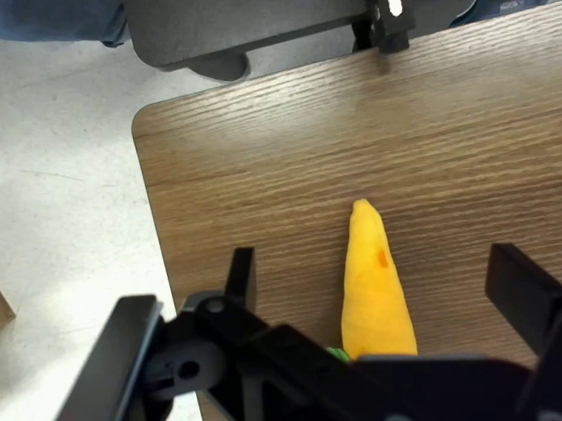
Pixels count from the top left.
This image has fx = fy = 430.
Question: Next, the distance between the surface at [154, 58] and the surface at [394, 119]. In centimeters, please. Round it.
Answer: Roughly 16 cm.

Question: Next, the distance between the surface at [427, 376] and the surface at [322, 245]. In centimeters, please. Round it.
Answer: Roughly 20 cm.

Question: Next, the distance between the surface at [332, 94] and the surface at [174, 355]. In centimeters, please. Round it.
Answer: Roughly 21 cm.

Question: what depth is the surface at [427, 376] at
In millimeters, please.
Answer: Roughly 89 mm.

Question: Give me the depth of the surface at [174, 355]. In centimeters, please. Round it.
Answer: Roughly 11 cm.

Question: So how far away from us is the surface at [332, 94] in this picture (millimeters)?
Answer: Roughly 278 mm.

